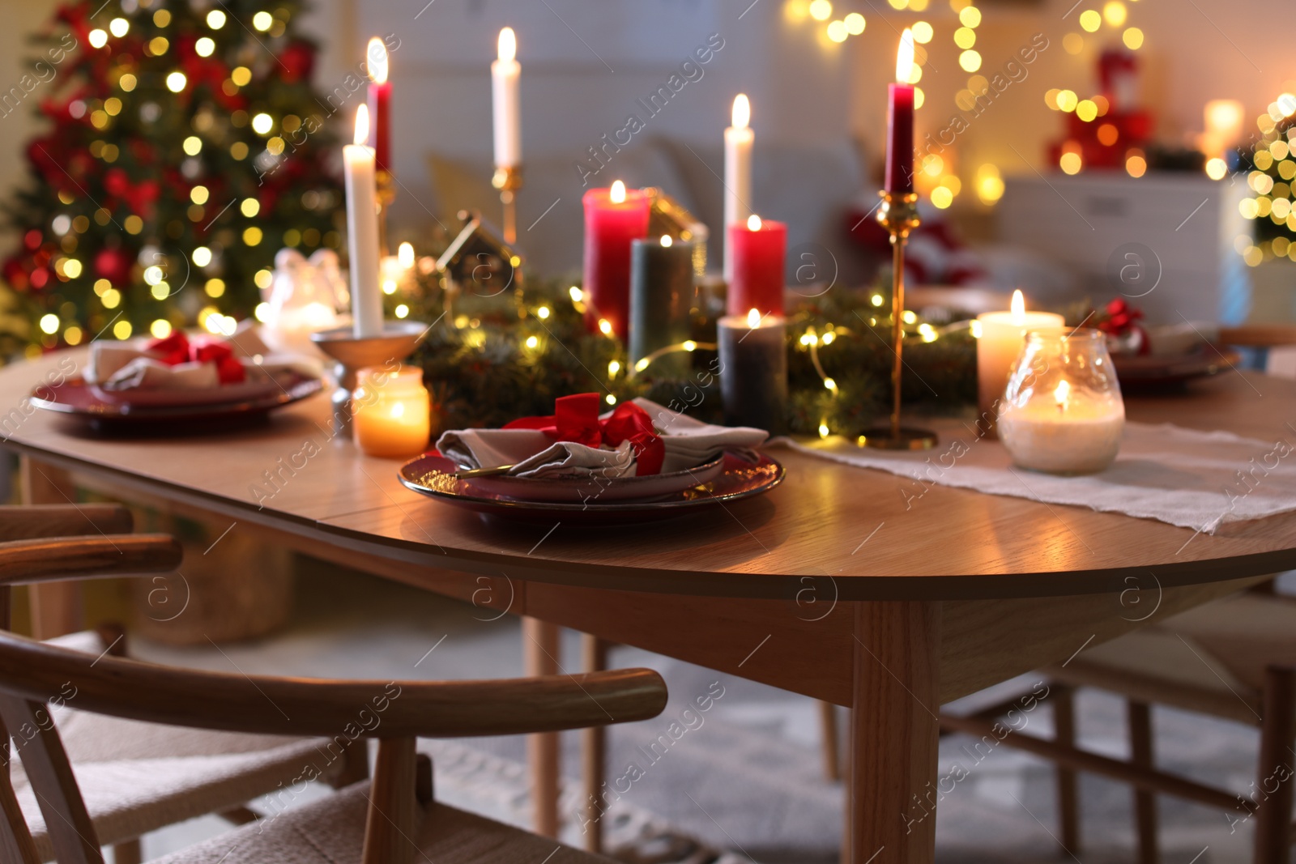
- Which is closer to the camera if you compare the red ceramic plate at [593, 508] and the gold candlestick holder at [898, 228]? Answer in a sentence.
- Of the two, the red ceramic plate at [593, 508] and the gold candlestick holder at [898, 228], the one nearest the camera is the red ceramic plate.
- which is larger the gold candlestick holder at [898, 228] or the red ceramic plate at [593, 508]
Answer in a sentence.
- Between the red ceramic plate at [593, 508] and the gold candlestick holder at [898, 228], the bigger item is the red ceramic plate.
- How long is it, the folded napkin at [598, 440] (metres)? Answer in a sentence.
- The estimate for the length of the folded napkin at [598, 440] is 0.24 metres.
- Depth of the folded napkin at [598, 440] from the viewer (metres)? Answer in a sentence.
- The range from the camera to the folded napkin at [598, 440] is 1.39 metres.
